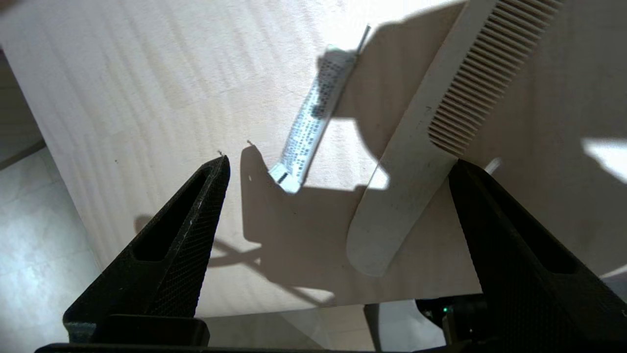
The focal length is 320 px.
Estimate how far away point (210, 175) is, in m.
0.111
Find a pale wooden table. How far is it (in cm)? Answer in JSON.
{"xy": [123, 88], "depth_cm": 15.0}
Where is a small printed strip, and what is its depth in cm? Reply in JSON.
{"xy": [314, 118], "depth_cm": 12.5}
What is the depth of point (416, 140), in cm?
11.9
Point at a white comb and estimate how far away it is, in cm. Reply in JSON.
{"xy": [416, 147], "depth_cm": 12.0}
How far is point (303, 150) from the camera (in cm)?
13.2
